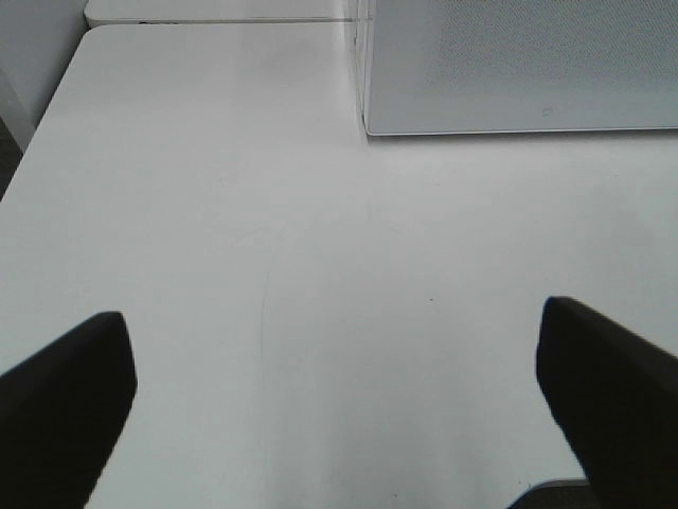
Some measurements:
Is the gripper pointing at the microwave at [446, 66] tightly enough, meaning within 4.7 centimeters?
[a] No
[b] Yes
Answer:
a
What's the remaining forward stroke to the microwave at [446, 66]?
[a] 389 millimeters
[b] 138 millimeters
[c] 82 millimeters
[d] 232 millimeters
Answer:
a
